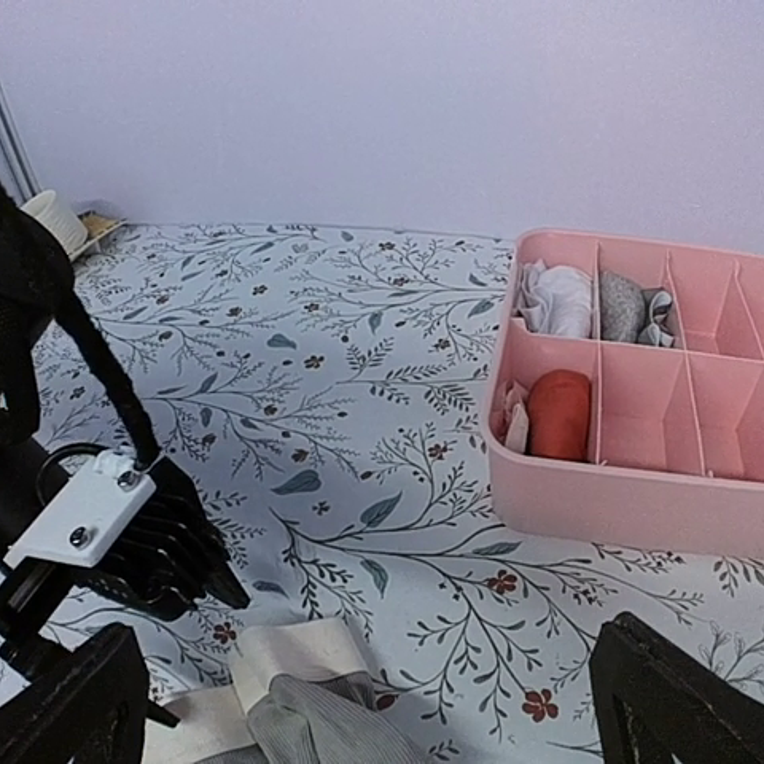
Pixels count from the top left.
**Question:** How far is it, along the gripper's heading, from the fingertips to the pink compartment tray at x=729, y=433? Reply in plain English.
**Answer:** To be level with the pink compartment tray at x=729, y=433, the gripper must still advance 21.2 centimetres.

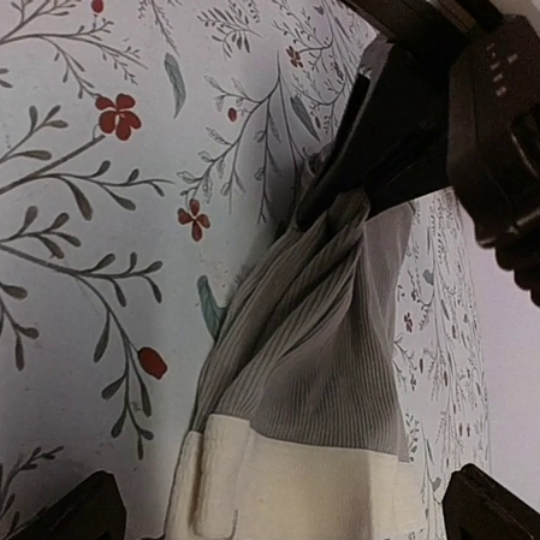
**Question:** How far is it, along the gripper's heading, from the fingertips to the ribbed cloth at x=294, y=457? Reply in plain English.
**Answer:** To be level with the ribbed cloth at x=294, y=457, the gripper must still advance 3.4 centimetres.

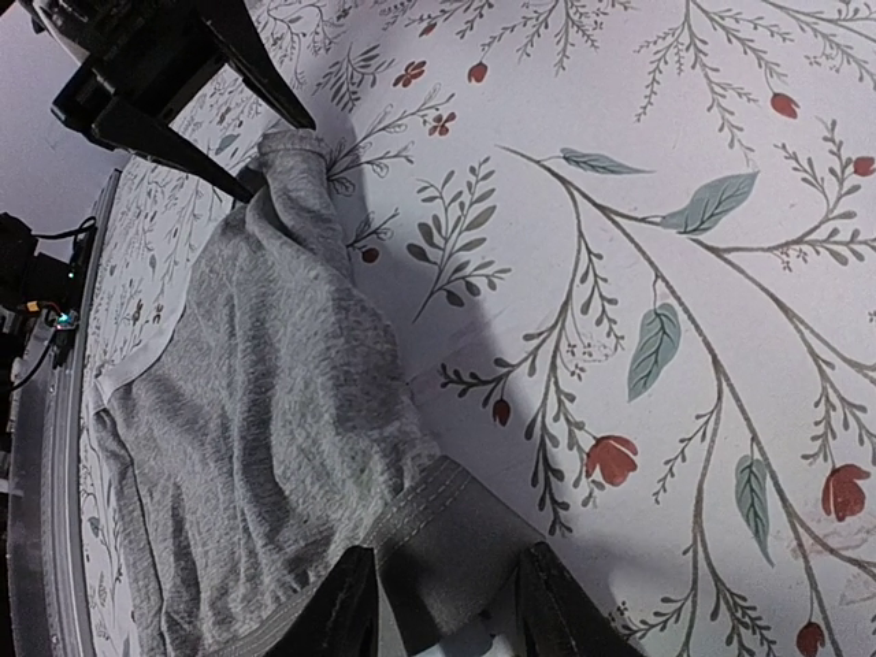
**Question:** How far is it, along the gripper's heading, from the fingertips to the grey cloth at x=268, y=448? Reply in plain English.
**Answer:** To be level with the grey cloth at x=268, y=448, the gripper must still advance 4.1 centimetres.

